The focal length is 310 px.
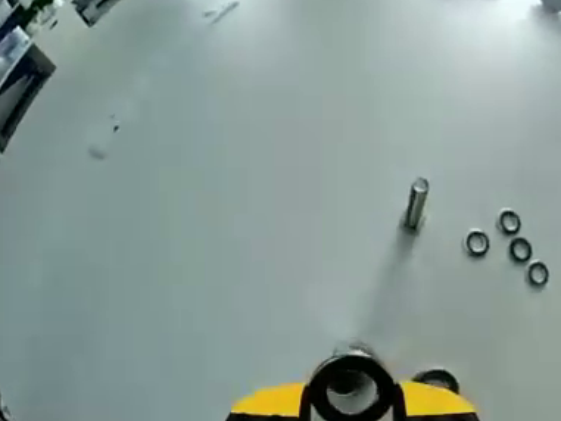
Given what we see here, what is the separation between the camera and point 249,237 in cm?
23.5

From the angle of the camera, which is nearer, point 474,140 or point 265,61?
point 474,140

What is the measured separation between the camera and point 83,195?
335 millimetres

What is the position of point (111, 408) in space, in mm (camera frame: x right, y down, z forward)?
(-175, 175, 223)

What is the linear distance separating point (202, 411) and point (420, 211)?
21.1 cm

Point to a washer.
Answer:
[352, 387]

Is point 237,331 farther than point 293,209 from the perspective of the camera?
No

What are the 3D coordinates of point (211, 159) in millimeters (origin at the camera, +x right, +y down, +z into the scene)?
(-64, -46, 278)

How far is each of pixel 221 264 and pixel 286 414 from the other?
6.56 inches

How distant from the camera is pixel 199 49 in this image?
36.9 centimetres

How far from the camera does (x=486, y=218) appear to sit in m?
0.185

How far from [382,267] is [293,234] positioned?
67mm

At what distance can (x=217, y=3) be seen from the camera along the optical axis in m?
0.424

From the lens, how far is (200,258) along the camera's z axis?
0.797 feet

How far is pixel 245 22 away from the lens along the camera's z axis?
0.365m

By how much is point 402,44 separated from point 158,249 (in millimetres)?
304

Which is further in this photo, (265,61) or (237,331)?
(265,61)

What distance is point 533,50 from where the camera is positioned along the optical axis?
0.228 m
